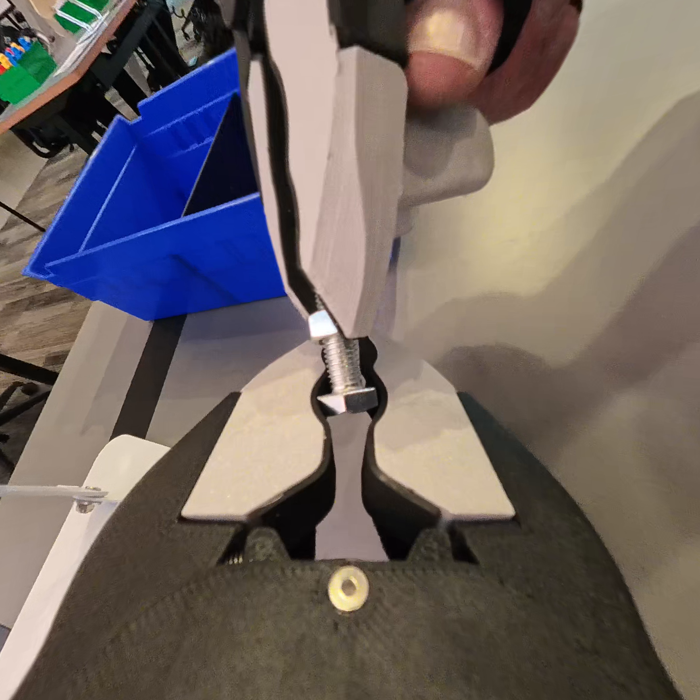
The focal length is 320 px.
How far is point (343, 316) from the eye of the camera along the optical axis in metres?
0.080

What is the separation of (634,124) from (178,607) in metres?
0.340

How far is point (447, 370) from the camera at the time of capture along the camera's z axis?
201mm

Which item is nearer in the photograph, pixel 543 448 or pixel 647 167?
pixel 543 448

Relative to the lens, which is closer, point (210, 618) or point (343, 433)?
point (210, 618)

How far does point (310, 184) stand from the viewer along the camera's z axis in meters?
0.072

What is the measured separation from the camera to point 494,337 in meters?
0.199

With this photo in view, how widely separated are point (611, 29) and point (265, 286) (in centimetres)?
35.0

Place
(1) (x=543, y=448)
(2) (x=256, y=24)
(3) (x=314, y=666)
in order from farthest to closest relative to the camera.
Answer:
(1) (x=543, y=448)
(2) (x=256, y=24)
(3) (x=314, y=666)

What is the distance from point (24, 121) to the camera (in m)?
1.723

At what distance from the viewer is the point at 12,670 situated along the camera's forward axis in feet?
0.733

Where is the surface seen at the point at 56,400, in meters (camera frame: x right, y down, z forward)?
(-0.326, 0.057, 0.361)

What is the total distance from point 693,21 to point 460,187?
335mm

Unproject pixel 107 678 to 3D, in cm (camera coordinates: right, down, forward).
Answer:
(-3.0, 4.1, 3.9)

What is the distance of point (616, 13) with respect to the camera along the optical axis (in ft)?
0.912

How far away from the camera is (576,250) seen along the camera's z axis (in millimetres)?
203

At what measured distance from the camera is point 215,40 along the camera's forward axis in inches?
120.53

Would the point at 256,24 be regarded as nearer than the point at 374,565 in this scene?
No

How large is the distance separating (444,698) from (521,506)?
36 mm

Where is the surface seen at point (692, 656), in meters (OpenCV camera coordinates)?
(0.127, 0.114, 0.115)

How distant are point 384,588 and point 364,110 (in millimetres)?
82

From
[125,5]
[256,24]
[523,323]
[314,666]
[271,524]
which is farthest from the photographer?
[125,5]

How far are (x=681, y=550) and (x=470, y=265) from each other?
17.9 centimetres
